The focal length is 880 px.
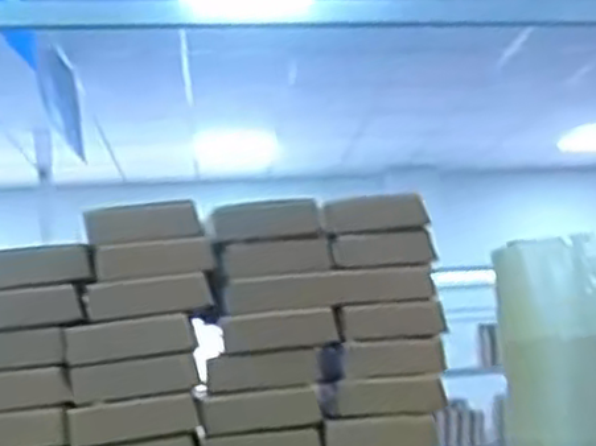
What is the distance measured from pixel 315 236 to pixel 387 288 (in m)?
0.066

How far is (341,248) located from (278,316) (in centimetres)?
7.7

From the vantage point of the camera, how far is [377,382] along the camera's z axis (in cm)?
62.1

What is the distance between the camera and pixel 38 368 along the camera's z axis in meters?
0.586

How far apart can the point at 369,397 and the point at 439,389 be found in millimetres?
51

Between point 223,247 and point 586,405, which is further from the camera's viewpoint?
point 223,247

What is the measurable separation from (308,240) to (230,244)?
0.059 metres

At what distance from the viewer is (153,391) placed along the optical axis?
1.942ft

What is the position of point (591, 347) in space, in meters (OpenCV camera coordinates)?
(0.146, 0.062, 0.429)

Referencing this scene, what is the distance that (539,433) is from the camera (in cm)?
43.9

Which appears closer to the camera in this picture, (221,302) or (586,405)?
(586,405)

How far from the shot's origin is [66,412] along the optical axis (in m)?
0.579

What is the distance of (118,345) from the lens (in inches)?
23.51

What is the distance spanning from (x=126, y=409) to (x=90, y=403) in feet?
0.075

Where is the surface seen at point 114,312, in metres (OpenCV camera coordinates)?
(-0.122, 0.060, 0.602)

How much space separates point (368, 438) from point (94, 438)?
0.590 feet

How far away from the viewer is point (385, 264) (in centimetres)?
65.9

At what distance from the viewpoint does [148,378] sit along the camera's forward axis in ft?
1.950

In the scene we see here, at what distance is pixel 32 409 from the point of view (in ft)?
1.891

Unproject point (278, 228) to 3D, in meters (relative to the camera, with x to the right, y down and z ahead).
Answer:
(-0.014, 0.004, 0.656)
